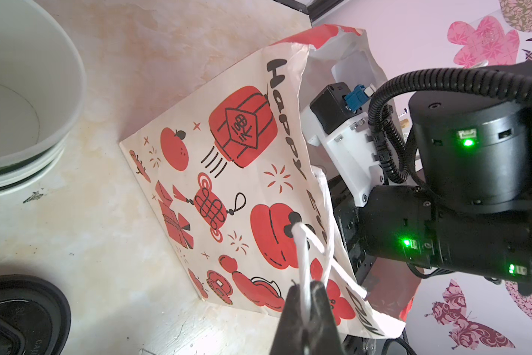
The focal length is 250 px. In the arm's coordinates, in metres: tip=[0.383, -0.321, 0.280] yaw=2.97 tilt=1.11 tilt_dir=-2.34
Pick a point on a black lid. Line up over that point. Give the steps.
Black lid: pixel (6, 315)
Spot straight below the gripper: (107, 276)
Offset right in the picture ≈ -0.064 m
Offset up in the picture ≈ -0.021 m
Picture right, in the arm's axes = (cos(yaw), sin(yaw)) = (cos(2.97), sin(2.97)) = (-0.985, 0.171)
Picture up, in the arm's axes = (-sin(yaw), cos(yaw)) = (-0.171, -0.985)
Move = offset right * picture right + offset up * picture up = -0.064 * (-0.985, 0.171) + (-0.021) * (-0.171, -0.985) = (0.067, 0.010) m
New position = tip + move = (0.383, -0.321) + (0.067, 0.010) = (0.450, -0.311) m
Length of the move = sqrt(0.067^2 + 0.010^2) = 0.068 m
Lined up to begin with (within 0.02 m)? 0.068 >= 0.02, so no
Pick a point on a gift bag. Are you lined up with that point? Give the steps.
Gift bag: pixel (218, 160)
Spot straight below the gripper: (107, 276)
Offset right in the picture ≈ 0.017 m
Offset up in the picture ≈ 0.083 m
Picture right, in the arm's axes = (cos(yaw), sin(yaw)) = (cos(2.97), sin(2.97)) = (-0.985, 0.171)
Picture up, in the arm's axes = (-sin(yaw), cos(yaw)) = (-0.171, -0.985)
Move = offset right * picture right + offset up * picture up = 0.017 * (-0.985, 0.171) + 0.083 * (-0.171, -0.985) = (-0.031, -0.079) m
New position = tip + move = (0.383, -0.321) + (-0.031, -0.079) = (0.352, -0.400) m
Length of the move = sqrt((-0.031)^2 + (-0.079)^2) = 0.085 m
Lined up (within 0.02 m)? 0.085 >= 0.02, so no
